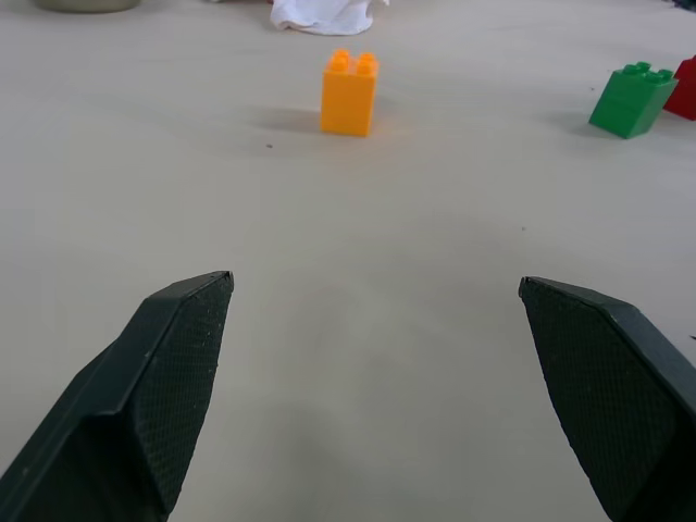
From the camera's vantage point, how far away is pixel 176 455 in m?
0.069

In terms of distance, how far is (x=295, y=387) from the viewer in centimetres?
12.2

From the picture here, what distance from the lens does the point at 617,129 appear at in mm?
291

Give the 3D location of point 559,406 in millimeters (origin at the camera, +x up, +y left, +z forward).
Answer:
(-28, -41, 83)

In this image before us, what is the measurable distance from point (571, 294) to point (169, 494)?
0.261 feet

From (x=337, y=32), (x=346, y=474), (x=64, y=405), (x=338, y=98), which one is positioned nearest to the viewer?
(x=64, y=405)

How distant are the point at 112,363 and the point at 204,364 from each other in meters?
0.022

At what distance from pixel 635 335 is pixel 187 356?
0.073 metres

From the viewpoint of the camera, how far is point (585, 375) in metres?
0.075

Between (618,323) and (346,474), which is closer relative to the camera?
(618,323)

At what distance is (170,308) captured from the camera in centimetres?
7.1

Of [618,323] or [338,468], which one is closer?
[618,323]

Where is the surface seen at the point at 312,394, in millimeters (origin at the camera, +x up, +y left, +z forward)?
(-37, 10, 122)

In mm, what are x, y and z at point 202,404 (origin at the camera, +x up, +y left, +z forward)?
(-27, 27, 80)

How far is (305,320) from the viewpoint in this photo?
0.467 ft

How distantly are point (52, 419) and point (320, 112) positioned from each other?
262 mm

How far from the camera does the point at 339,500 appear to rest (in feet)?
0.325

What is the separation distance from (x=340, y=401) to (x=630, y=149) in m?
0.266

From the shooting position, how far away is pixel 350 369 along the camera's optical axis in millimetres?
131

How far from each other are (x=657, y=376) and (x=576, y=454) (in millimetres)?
24

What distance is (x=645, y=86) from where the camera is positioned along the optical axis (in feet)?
0.904

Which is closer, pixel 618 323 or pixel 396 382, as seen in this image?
pixel 618 323

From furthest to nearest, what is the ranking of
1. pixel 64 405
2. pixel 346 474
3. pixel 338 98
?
1. pixel 338 98
2. pixel 346 474
3. pixel 64 405
